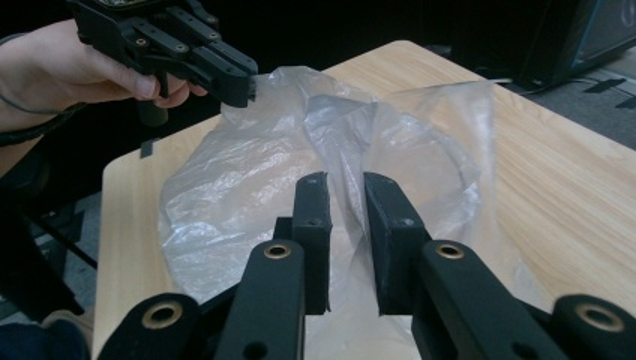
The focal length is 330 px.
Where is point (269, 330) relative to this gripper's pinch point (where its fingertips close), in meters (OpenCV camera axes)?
(-0.016, 0.016, -0.063)

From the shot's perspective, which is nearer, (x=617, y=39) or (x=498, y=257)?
(x=498, y=257)

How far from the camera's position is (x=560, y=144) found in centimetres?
38.2

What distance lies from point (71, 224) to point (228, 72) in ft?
5.376

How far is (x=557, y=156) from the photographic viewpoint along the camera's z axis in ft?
1.217

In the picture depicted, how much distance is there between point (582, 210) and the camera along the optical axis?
12.57 inches

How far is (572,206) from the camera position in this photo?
325 mm

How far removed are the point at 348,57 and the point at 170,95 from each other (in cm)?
114.7

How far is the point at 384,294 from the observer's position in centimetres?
8.1

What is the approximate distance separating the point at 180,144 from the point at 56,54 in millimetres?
313

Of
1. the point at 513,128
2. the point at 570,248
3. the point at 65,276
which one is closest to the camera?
the point at 570,248

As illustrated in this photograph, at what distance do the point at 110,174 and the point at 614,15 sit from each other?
1741 millimetres

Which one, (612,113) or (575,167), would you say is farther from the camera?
(612,113)

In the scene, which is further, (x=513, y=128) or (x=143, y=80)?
(x=513, y=128)

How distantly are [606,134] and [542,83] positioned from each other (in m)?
0.311

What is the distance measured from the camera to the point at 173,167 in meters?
0.505

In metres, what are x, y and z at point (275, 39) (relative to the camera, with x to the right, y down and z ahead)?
(-0.144, -0.482, 1.119)

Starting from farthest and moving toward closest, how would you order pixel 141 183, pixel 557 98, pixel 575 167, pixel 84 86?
1. pixel 557 98
2. pixel 141 183
3. pixel 575 167
4. pixel 84 86

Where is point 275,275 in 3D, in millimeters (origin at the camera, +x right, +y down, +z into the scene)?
(-8, 18, 63)

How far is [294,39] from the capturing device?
1.149 metres

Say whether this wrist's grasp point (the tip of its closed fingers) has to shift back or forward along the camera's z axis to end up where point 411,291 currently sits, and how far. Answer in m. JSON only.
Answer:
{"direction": "back", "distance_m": 0.035}

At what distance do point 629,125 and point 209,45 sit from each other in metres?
1.587

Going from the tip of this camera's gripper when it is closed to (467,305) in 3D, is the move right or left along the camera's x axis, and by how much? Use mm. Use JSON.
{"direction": "right", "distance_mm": 17}

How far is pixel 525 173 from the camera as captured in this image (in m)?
0.364

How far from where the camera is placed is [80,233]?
1.388m

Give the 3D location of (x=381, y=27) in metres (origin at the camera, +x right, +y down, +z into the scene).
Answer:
(0.257, -0.605, 1.293)

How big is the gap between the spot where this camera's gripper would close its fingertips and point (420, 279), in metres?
0.044
